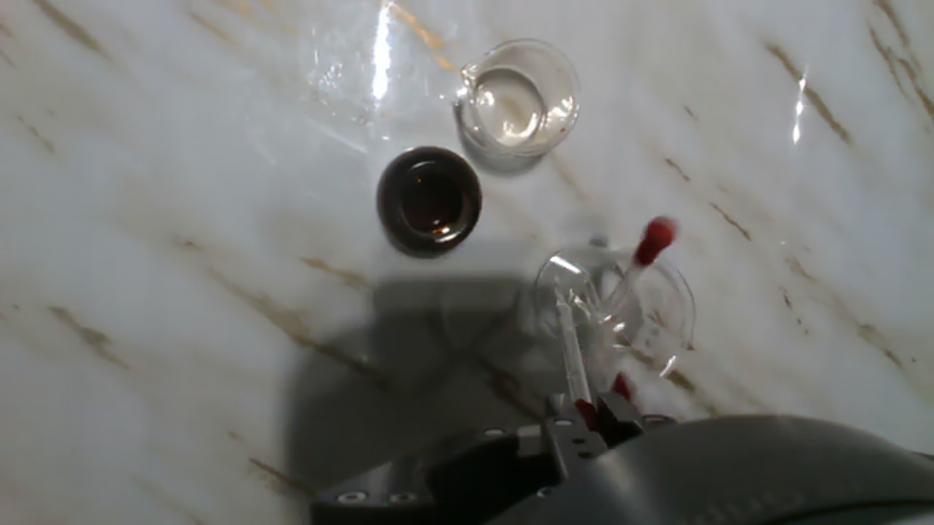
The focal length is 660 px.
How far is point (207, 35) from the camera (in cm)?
37.8
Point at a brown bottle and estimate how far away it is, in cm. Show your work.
Location: (429, 184)
Opposite edges: (429, 148), (429, 255)
Apparent size = 255 - 148 = 107 px
Actual size ≈ 5.4 cm
Depth = focal length · actual size / apparent size = 660 · 5.4 / 107 = 33.3 cm
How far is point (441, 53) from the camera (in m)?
0.398
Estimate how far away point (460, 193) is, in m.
0.325
